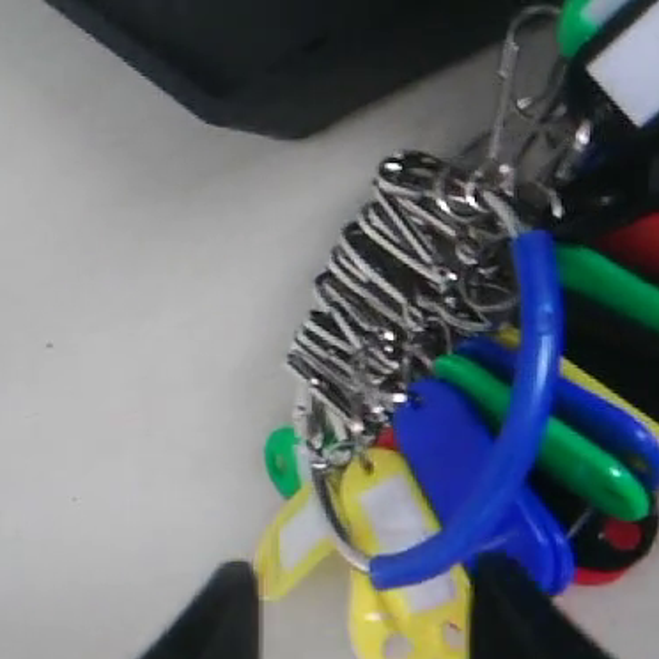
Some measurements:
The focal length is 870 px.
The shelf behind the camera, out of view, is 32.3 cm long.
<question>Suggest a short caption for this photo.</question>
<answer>Colourful key tags on a ring</answer>
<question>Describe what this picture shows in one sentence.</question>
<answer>A bunch of blue, green, yellow, red and black plastic tags hangs by metal clips from a ring with a blue sleeve, lying on a pale surface near a black object.</answer>
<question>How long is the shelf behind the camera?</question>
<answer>The shelf behind the camera is 32.3 cm long.</answer>
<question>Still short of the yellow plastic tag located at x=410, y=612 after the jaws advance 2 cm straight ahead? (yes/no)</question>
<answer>Yes</answer>
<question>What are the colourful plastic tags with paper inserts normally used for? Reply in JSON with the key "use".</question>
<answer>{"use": "labelling keys so they can be told apart"}</answer>
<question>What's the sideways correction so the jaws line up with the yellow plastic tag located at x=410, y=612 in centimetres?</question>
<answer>My estimate is 1.1 cm to the right.</answer>
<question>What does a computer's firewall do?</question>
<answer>A firewall monitors network traffic and blocks connections that its rules don't allow.</answer>
